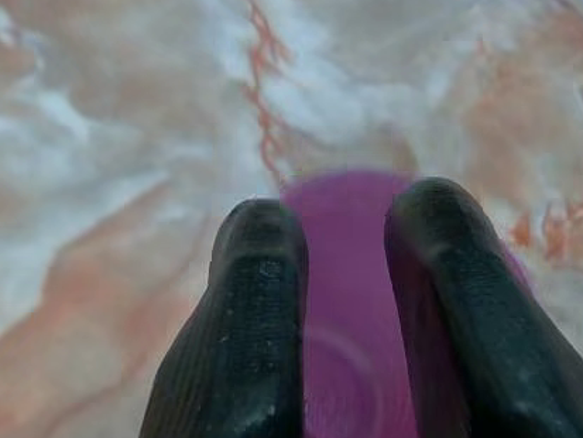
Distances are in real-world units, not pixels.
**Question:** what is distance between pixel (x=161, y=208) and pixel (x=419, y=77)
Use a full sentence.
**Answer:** The distance of pixel (x=161, y=208) from pixel (x=419, y=77) is about 167 mm.

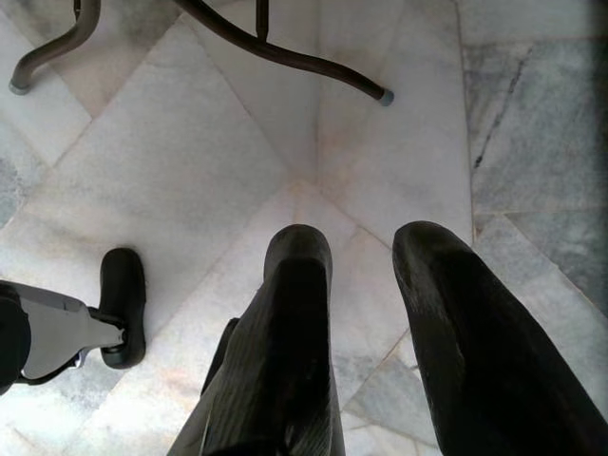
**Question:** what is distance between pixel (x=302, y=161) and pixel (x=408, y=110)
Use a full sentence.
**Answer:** The distance of pixel (x=302, y=161) from pixel (x=408, y=110) is about 204 mm.

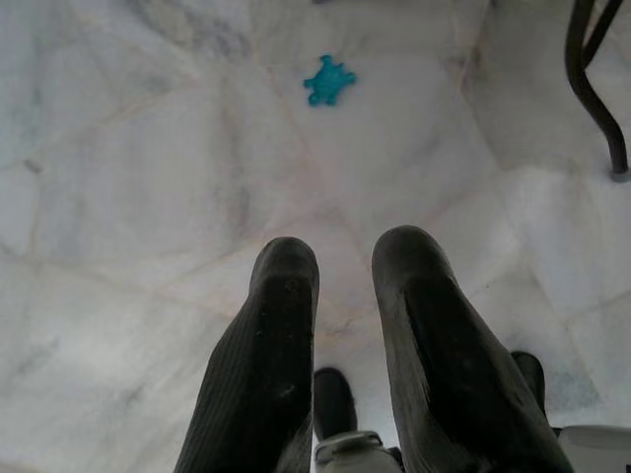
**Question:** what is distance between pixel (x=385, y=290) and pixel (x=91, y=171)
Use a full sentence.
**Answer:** The distance of pixel (x=385, y=290) from pixel (x=91, y=171) is about 731 mm.

